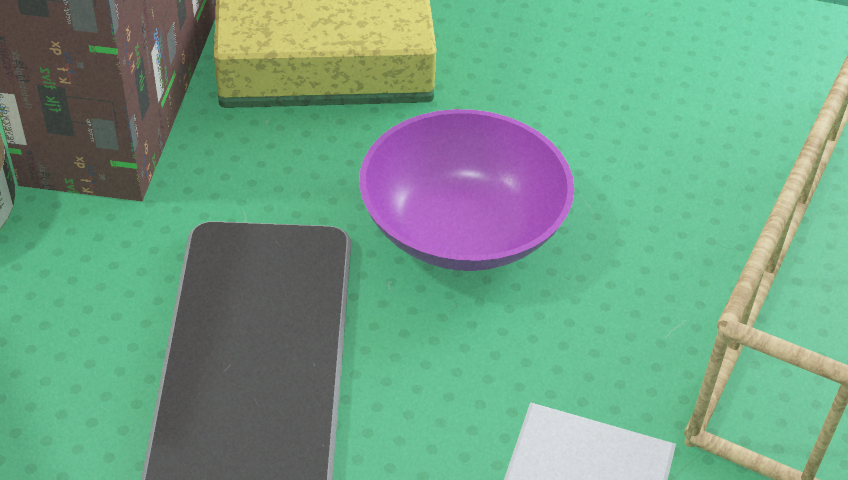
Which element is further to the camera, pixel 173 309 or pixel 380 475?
pixel 173 309

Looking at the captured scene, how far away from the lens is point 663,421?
22.09 inches

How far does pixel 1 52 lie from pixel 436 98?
0.22 meters

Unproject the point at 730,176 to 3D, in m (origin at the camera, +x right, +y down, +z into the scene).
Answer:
(0.151, -0.031, 0.663)

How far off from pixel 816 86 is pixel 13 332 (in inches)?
16.68

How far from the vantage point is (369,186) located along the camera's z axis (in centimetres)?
61.5

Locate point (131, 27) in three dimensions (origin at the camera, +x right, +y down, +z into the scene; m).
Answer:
(-0.127, -0.092, 0.585)

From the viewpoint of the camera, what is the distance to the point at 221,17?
0.68 metres

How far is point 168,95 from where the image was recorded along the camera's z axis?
65.8 cm

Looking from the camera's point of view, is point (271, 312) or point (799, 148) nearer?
point (271, 312)

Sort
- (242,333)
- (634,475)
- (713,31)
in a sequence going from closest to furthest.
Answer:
1. (634,475)
2. (242,333)
3. (713,31)

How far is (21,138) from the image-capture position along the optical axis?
24.27 inches

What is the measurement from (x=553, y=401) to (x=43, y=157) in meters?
0.26

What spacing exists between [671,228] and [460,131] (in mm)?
110

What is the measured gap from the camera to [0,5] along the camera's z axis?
1.840ft

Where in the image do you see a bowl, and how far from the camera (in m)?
(466, 188), 0.645 m

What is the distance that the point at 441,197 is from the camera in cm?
64.1

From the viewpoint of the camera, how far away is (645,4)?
75.6 centimetres
